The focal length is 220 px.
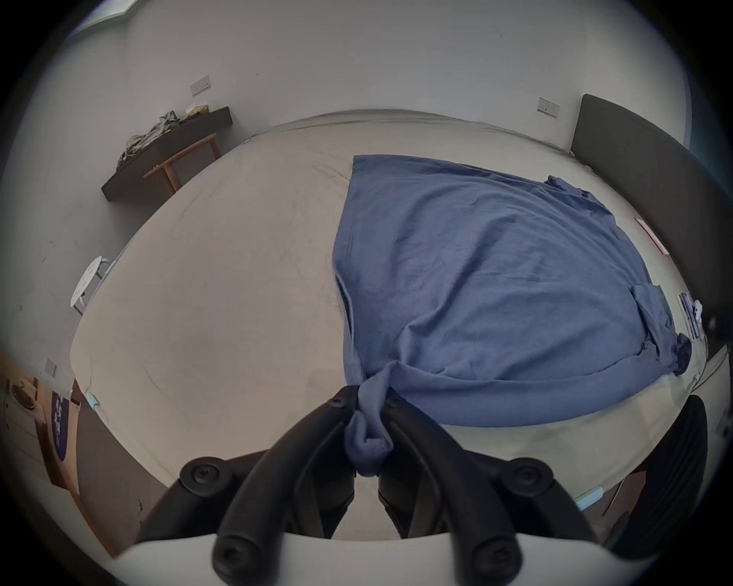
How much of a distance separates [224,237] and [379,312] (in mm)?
270

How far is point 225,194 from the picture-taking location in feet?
1.28

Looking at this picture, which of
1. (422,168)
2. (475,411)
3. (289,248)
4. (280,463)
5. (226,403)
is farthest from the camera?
(422,168)

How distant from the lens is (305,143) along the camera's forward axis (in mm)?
570

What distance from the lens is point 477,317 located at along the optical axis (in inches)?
6.94

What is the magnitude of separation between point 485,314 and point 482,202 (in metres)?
0.23

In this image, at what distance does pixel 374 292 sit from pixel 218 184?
1.825ft

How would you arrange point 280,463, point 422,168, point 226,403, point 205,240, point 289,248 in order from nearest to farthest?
point 280,463 → point 226,403 → point 289,248 → point 205,240 → point 422,168

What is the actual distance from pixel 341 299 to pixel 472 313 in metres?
0.12

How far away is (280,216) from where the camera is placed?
30.1 centimetres

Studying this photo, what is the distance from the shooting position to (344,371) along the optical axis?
161mm

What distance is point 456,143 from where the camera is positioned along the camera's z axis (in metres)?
0.53

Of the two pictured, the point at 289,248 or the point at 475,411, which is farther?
the point at 289,248

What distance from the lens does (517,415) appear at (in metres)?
0.12

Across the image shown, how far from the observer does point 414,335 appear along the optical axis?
169mm

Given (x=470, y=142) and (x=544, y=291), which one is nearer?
(x=544, y=291)

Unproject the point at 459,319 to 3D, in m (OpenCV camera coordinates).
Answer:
(0.080, 0.022, 0.177)

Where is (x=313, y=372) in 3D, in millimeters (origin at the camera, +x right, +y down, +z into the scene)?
(-43, 63, 162)

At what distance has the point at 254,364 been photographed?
0.17 m

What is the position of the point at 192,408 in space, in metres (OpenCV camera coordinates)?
(-0.160, 0.106, 0.138)

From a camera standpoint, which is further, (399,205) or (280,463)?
(399,205)

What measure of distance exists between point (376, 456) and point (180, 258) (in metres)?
0.39

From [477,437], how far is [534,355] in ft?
0.28
